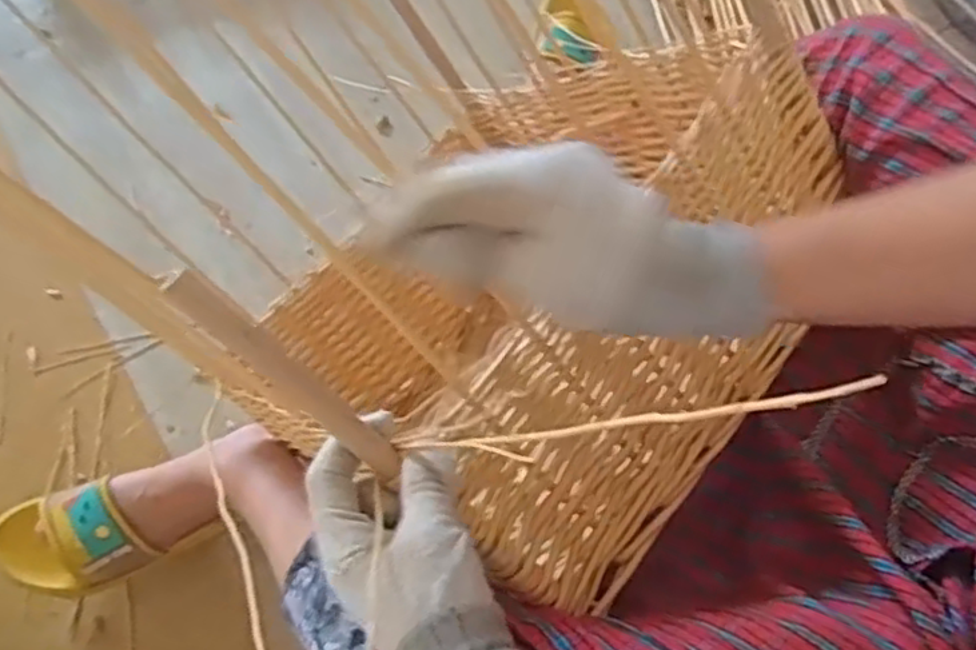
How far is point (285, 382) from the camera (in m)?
0.380
